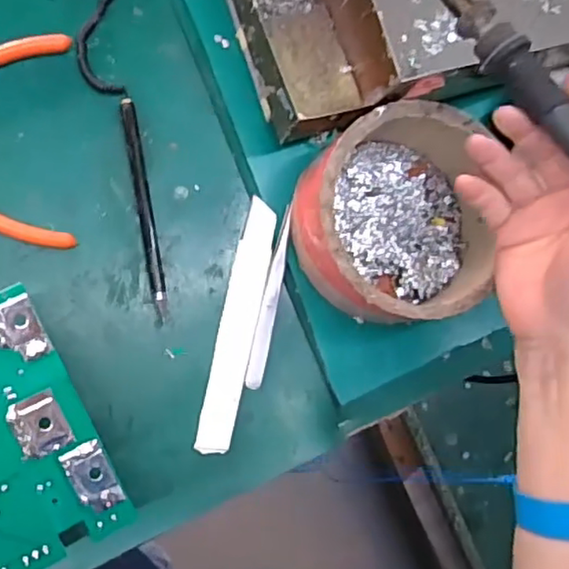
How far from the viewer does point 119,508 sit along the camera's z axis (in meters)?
0.320

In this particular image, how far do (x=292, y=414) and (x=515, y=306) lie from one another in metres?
0.141

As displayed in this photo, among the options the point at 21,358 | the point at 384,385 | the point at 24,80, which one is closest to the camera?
the point at 21,358

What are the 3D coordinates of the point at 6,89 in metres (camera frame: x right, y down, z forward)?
(-0.167, -0.117, 0.360)

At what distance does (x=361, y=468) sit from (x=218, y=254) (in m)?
0.869

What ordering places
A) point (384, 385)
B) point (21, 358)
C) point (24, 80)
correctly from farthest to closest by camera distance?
1. point (384, 385)
2. point (24, 80)
3. point (21, 358)

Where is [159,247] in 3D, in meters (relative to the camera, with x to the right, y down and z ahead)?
(-0.078, -0.022, 0.379)

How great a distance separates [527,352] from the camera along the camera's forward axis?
336mm

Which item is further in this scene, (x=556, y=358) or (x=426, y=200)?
(x=426, y=200)

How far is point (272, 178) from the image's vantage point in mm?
401

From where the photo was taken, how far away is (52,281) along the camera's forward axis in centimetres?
35.9

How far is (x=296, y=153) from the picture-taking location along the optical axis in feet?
1.340

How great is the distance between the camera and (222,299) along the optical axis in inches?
15.17

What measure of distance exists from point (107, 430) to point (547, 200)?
0.896 feet

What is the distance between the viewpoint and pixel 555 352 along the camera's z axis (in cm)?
32.2

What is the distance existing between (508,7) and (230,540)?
1.016m

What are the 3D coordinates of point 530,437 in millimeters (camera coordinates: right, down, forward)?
(124, 80, 342)

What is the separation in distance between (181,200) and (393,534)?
95.5 centimetres

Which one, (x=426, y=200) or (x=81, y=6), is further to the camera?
(x=426, y=200)

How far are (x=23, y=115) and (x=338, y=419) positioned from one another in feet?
0.881

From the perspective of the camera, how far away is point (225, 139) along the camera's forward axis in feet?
1.290

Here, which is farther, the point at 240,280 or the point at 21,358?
the point at 240,280

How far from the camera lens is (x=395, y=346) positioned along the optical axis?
1.375ft
